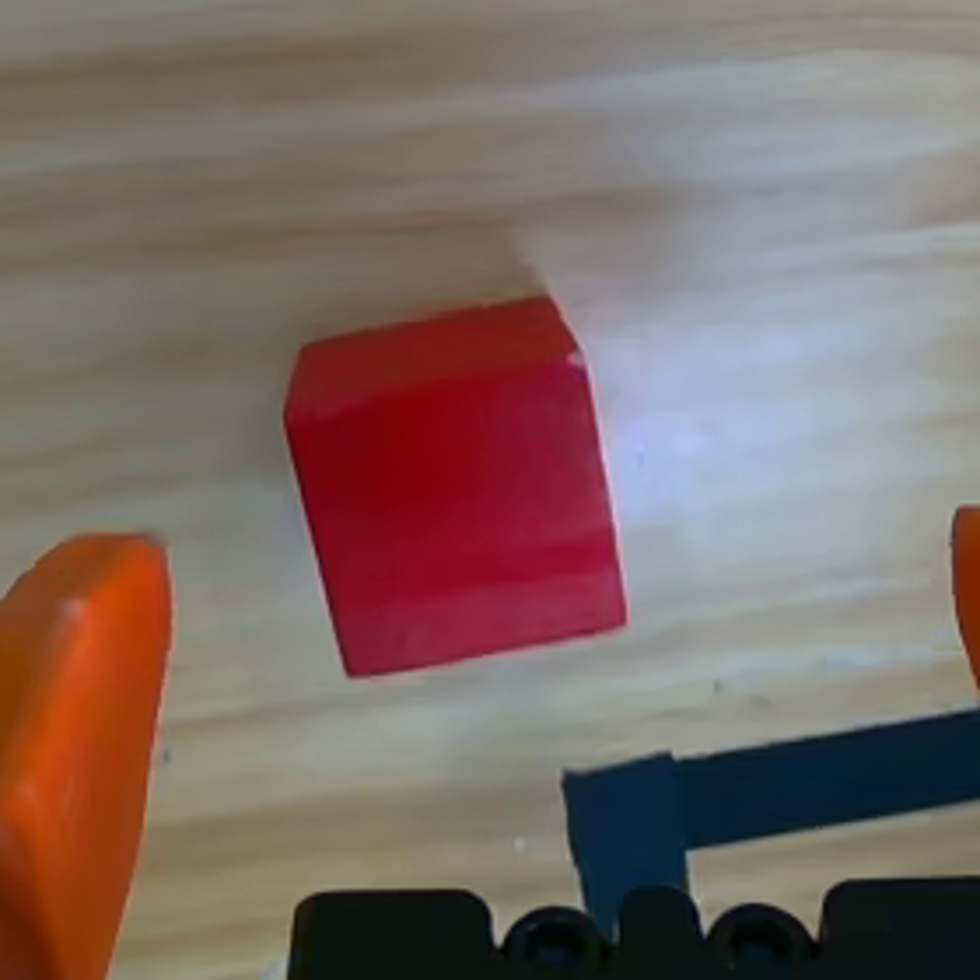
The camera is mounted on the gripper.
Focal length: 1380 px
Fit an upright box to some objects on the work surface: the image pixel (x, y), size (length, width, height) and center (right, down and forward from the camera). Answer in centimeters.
red cube: [449, 470]; [4.2, 4.0, 4.0]; [-0.5, -0.3, 20.3] cm

